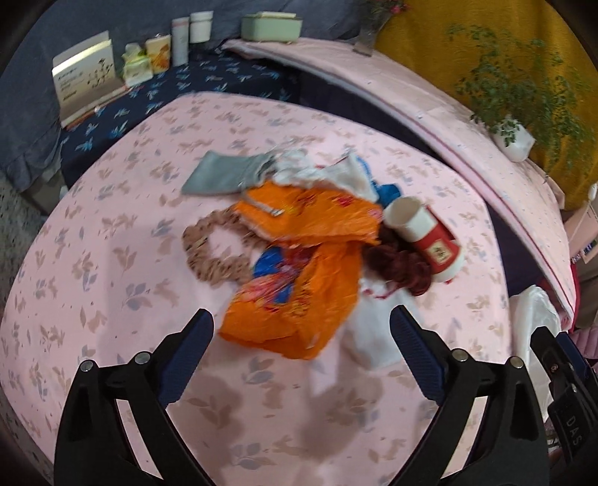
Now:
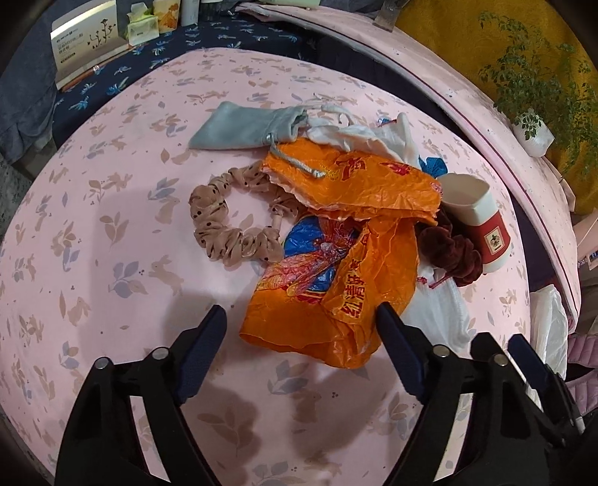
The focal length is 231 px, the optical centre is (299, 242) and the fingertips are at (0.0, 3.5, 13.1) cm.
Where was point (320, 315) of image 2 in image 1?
[277, 319]
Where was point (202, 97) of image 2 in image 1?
[191, 146]
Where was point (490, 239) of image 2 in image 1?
[433, 251]
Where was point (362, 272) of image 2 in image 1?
[313, 286]
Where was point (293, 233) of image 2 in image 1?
[261, 259]
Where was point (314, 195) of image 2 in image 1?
[272, 230]
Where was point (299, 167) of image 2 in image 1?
[260, 209]
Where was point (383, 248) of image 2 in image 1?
[332, 267]
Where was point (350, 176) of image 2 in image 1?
[302, 211]
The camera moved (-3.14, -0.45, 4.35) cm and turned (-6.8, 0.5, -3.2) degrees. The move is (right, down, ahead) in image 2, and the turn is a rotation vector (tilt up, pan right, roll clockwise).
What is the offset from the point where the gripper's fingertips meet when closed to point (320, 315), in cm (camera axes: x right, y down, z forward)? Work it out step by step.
Same point in image 1: (277, 319)
Lens distortion: small
Corrected for the turn = (277, 319) rotated by (6.8, -0.5, 3.2) degrees = (272, 288)
Disparity in x = 272 - 320 = -48 px
Pixels from centre = 272 - 299 = -27 px
Depth = (focal length * move right - pixels from centre * move ahead) / disparity = (231 * (-3.14) - (-27) * 4.35) / (-48) = (-725.34 - (-117.45)) / (-48) = -607.89 / (-48) = 12.7 cm
Right of the camera ≈ 1.2 cm
Down from the camera ≈ 4.2 cm
From the fingertips = (right, down, depth) - fingertips = (1.2, 4.2, 12.7) - (0.0, 3.5, 13.1) = (1.2, 0.7, -0.4) cm
Between the fingers? yes
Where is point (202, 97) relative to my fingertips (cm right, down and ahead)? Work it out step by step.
Same point in image 1: (191, 146)
Lens distortion: too large to triangulate
Estimated depth ≈ 21.4 cm
Right of the camera ≈ -11.5 cm
Down from the camera ≈ -17.0 cm
From the fingertips = (right, down, depth) - fingertips = (-11.5, -17.0, 21.4) - (0.0, 3.5, 13.1) = (-11.5, -20.5, 8.3) cm
Between the fingers? no
